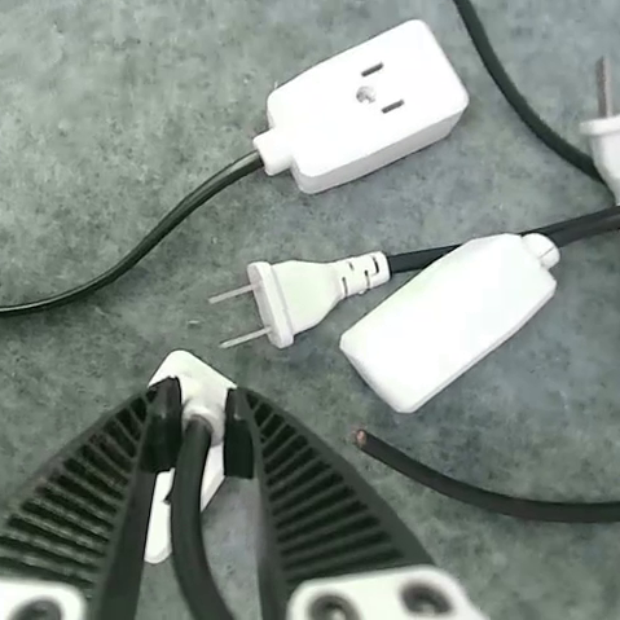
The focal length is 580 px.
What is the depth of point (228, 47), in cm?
18.3
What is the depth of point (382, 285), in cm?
17.1
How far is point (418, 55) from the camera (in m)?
0.159
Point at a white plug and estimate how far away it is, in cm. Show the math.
Location: (388, 96)
Edge pixels: (261, 157), (452, 67)
Apparent span = √((452 − 261)² + (157 − 67)²) = 211 px
Actual span ≈ 5.6 cm
Distance = focal length × actual span / apparent span = 580 × 5.6 / 211 = 15.4 cm
